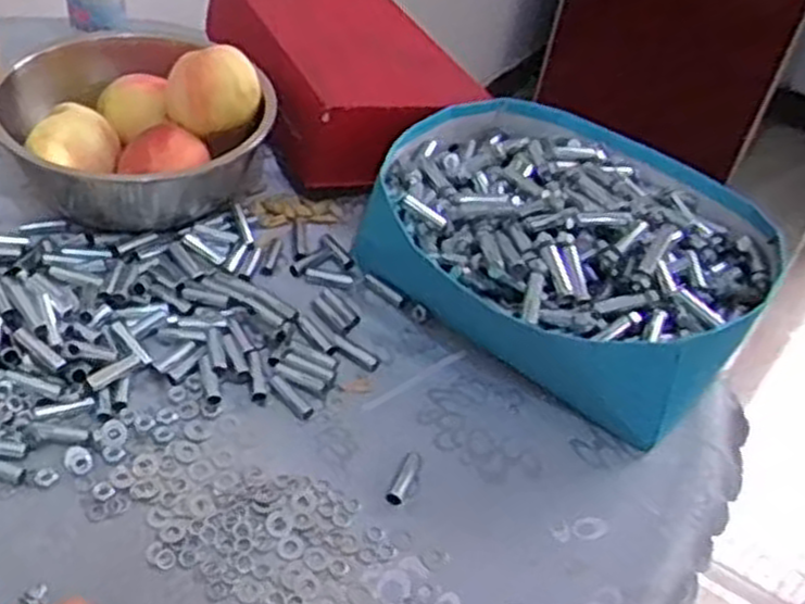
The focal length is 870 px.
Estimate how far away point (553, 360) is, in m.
0.653
